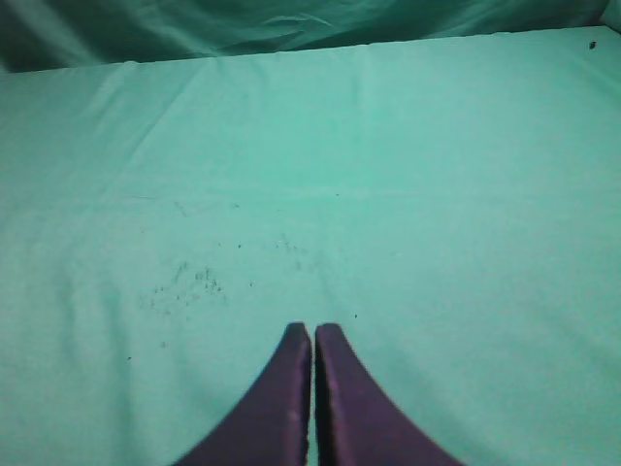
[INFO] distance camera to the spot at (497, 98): 48.4 cm.
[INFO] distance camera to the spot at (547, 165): 38.5 cm.
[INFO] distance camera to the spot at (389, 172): 40.6 cm.
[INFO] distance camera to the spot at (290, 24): 69.2 cm.
